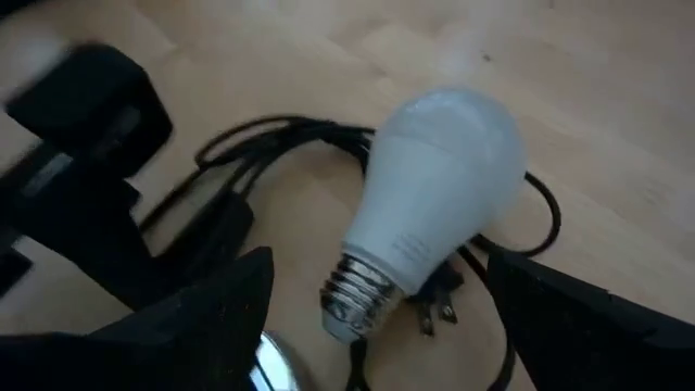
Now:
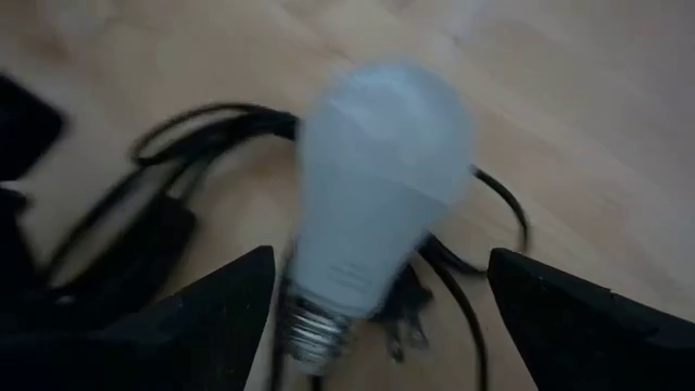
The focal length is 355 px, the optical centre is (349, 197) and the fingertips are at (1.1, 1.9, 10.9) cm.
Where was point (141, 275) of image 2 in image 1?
[217, 257]
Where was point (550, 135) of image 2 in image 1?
[581, 136]
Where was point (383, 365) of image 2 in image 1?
[416, 341]
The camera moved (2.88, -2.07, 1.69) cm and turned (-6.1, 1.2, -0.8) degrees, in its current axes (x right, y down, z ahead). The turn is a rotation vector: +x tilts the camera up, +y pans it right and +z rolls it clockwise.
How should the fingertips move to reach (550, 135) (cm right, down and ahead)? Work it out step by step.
In image 1: (581, 136)
Lens distortion: small
Without the rotation = (581, 136) rotated by (6.1, -1.2, 0.8) degrees = (577, 101)
Parallax in y = 101 - 135 = -34 px
Pixels from centre = 101 - 197 = -96 px
Depth = (focal length × move down - pixels from centre × move ahead) / parallax = (355 × (-2.07) - (-96) × 1.69) / (-34) = (-734.85 - (-162.24)) / (-34) = -572.61 / (-34) = 16.8 cm
Right of the camera = (x - centre x) × depth / focal length = (550 - 349) × 16.8 / 355 = 9.5 cm
Down from the camera = (y - centre y) × depth / focal length = (135 - 197) × 16.8 / 355 = -2.9 cm
Offset = (right, down, depth) - fingertips = (9.5, -2.9, 16.8) - (1.1, 1.9, 10.9) = (8.4, -4.8, 5.9) cm
Would closing now pinch that exact spot? no
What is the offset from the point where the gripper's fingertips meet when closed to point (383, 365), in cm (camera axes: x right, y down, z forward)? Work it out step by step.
In image 1: (416, 341)
Lens distortion: small
Without the rotation = (416, 341) rotated by (6.1, -1.2, 0.8) degrees = (404, 299)
Parallax in y = 299 - 365 = -66 px
Pixels from centre = 299 - 197 = 102 px
Depth = (focal length × move down - pixels from centre × move ahead) / parallax = (355 × (-2.07) - 102 × 1.69) / (-66) = (-734.85 - 172.38) / (-66) = -907.23 / (-66) = 13.7 cm
Right of the camera = (x - centre x) × depth / focal length = (383 - 349) × 13.7 / 355 = 1.3 cm
Down from the camera = (y - centre y) × depth / focal length = (365 - 197) × 13.7 / 355 = 6.5 cm
Offset = (right, down, depth) - fingertips = (1.3, 6.5, 13.7) - (1.1, 1.9, 10.9) = (0.2, 4.6, 2.8) cm
Would closing now pinch that exact spot? no
